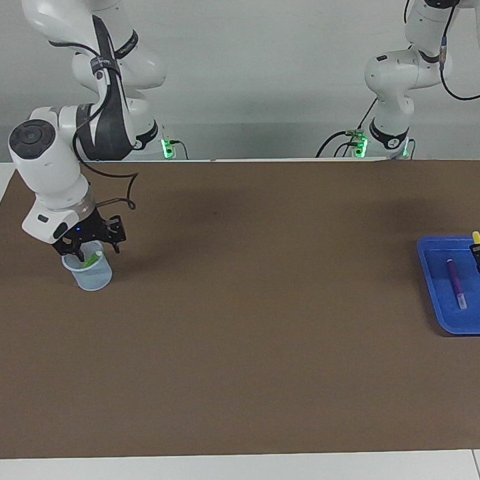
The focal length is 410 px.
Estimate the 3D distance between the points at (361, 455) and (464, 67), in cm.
161.8
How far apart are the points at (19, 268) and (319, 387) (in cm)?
78.0
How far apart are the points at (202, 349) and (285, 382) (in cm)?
19.5
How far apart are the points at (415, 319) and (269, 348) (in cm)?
34.8
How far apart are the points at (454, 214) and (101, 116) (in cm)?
92.6
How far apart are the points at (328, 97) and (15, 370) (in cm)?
153.0
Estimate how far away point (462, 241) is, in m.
1.052
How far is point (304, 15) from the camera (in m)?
1.509
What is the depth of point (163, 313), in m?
0.951
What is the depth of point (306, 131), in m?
1.951
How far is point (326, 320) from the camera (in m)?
0.949
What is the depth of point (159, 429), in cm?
80.8
